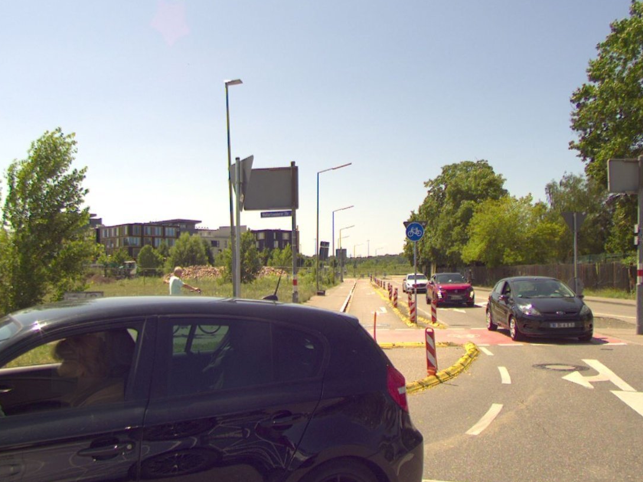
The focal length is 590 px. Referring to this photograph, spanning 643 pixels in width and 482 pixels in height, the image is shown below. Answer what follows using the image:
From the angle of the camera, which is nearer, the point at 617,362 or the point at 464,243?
the point at 617,362

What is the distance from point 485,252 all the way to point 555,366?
159 ft

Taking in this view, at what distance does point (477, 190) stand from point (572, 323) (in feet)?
173

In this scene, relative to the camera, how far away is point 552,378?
892 cm

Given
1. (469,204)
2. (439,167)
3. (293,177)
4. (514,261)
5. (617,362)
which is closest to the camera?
(617,362)

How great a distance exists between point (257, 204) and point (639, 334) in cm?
979

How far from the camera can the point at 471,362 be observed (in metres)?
10.3

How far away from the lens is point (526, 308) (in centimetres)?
1381

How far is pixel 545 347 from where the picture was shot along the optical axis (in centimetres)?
1244

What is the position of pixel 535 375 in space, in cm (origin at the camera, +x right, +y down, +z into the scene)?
(317, 195, 911)

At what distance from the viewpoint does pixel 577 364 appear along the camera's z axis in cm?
1009

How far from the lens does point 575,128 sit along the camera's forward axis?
44185 millimetres

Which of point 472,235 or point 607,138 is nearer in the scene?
point 607,138

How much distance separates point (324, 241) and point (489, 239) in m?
22.9

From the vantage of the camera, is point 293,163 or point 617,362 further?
point 293,163

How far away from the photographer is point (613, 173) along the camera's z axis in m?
15.2

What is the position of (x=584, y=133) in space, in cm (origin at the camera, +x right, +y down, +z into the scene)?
(1894, -746, 4549)

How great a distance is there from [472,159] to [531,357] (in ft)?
232

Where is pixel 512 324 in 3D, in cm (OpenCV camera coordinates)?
(444, 189, 1427)

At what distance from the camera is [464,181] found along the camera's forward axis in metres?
66.4

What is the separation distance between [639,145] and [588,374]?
36.4 m

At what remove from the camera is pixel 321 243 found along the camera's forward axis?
3946 centimetres

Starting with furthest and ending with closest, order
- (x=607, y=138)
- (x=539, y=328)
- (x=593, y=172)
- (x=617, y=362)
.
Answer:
(x=607, y=138) → (x=593, y=172) → (x=539, y=328) → (x=617, y=362)
